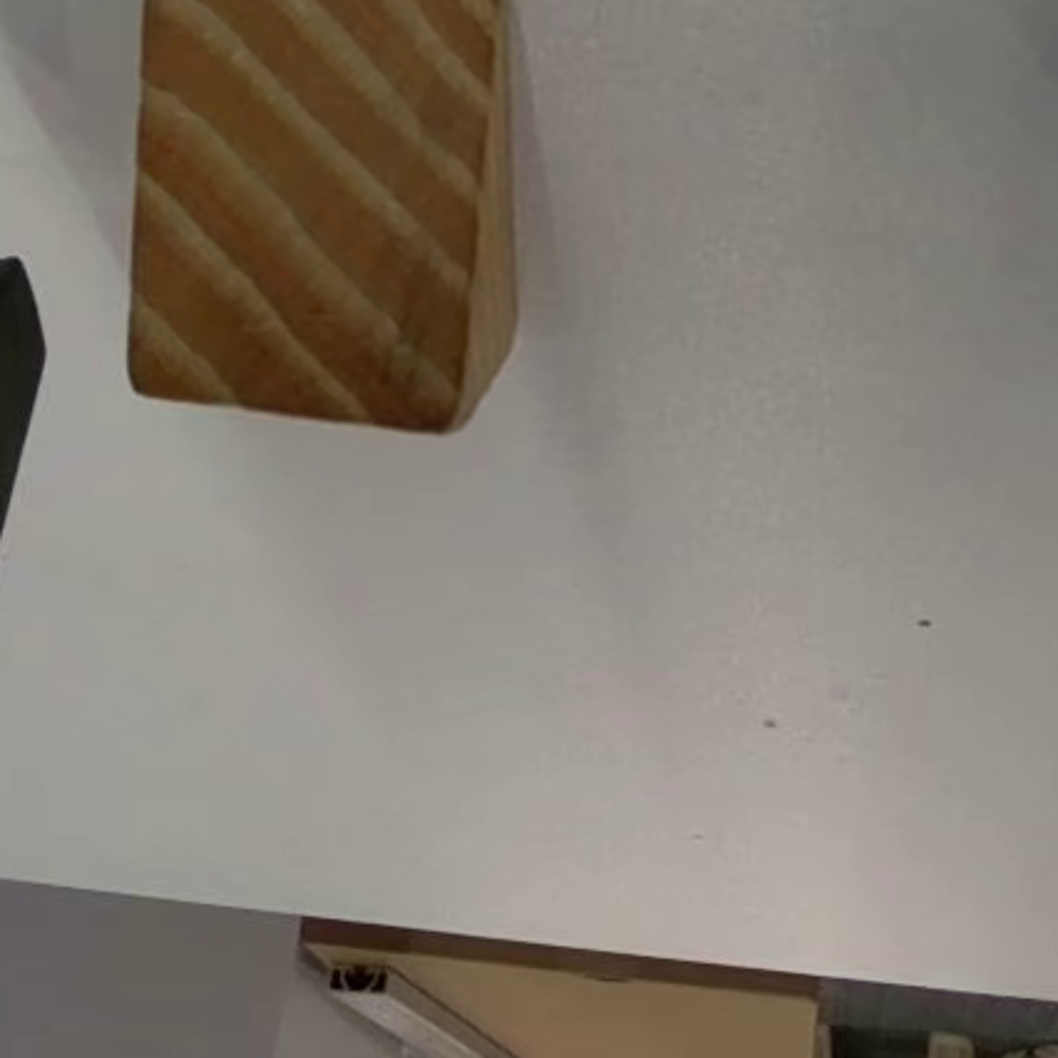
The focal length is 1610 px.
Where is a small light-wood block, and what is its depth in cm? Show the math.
Position in the image: (324, 262)
Edges: (138, 164), (508, 182)
Apparent size = sqrt((508 - 138)**2 + (182 - 164)**2) = 370 px
Physical size ~ 2.7 cm
Depth = focal length * physical size / apparent size = 1610 * 2.7 / 370 = 11.7 cm
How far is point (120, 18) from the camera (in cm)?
12.5
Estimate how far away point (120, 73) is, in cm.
13.1
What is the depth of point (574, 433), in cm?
16.8
